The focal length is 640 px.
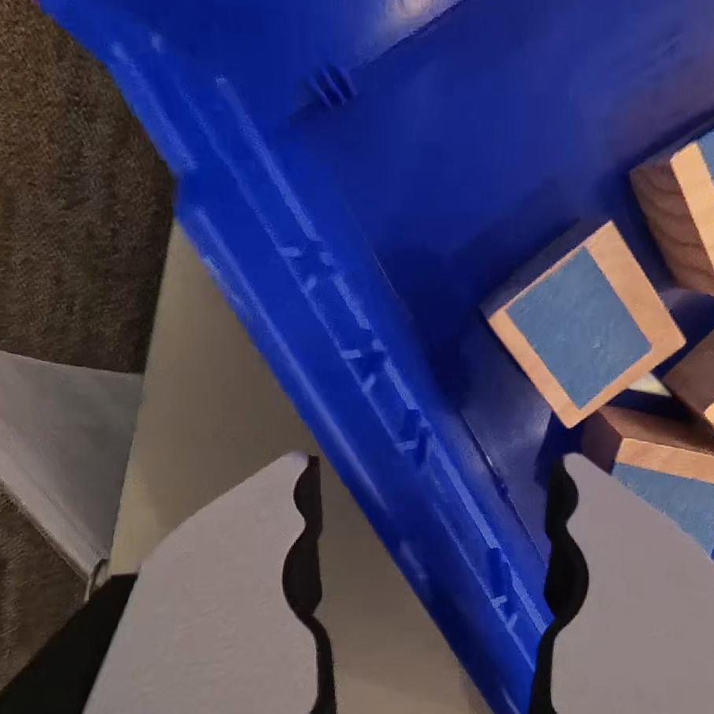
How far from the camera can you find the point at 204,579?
0.295ft

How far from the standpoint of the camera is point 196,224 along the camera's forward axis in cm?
11.5

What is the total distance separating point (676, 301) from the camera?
200mm

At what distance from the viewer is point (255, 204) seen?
0.451ft

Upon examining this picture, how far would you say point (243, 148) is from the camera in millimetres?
148

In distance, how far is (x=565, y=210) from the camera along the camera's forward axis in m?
0.200

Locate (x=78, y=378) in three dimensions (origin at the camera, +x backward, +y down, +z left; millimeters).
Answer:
(-571, 27, 225)

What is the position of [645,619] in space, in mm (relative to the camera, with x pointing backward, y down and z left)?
(-76, 35, -39)

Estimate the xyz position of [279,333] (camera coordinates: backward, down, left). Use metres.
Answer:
(-0.120, -0.002, 0.013)

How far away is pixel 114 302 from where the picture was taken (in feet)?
3.290

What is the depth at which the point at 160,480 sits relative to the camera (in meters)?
0.234

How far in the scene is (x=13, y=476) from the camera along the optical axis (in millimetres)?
415
